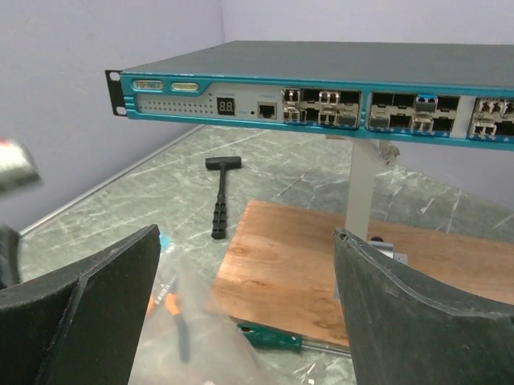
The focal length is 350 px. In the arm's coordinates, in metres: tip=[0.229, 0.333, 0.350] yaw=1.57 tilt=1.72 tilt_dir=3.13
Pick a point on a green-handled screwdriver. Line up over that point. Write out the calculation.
Green-handled screwdriver: pixel (269, 338)
Going straight down, the gripper lands: below the image
Gap right in the image ≈ -0.002 m
Gap up in the image ≈ 0.106 m
Image right, in the arm's axes = (cos(yaw), sin(yaw)) = (cos(1.57), sin(1.57)) = (0.001, 1.000)
Image up, in the arm's axes = (-sin(yaw), cos(yaw)) = (-1.000, 0.001)
Move = gap right * image right + gap up * image up = -0.002 * (0.001, 1.000) + 0.106 * (-1.000, 0.001) = (-0.106, -0.002) m
New position = tip + move = (0.229, 0.333) + (-0.106, -0.002) = (0.123, 0.331) m
Distance to move = sqrt((-0.106)^2 + (-0.002)^2) = 0.106 m
Already lined up (within 0.02 m)? 0.106 >= 0.02, so no
